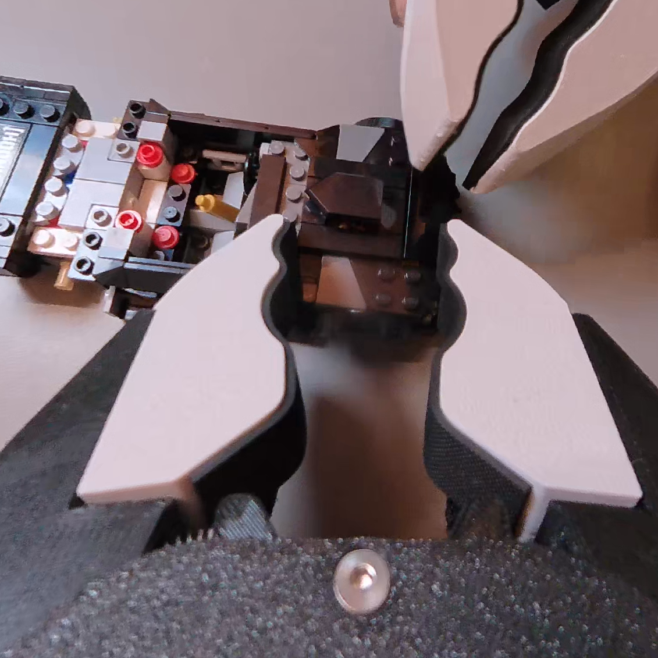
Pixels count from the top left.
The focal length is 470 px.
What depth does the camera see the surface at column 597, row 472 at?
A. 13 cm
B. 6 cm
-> B
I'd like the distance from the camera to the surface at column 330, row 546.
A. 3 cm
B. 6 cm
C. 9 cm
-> B
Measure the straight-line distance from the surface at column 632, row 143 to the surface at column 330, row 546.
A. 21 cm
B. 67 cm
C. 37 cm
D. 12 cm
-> A
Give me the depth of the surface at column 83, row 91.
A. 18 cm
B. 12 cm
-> A
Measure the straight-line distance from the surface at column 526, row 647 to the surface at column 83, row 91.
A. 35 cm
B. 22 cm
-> B
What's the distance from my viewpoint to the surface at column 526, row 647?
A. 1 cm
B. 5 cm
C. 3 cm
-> B
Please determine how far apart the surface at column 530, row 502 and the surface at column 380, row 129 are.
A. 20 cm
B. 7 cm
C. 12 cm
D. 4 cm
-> C
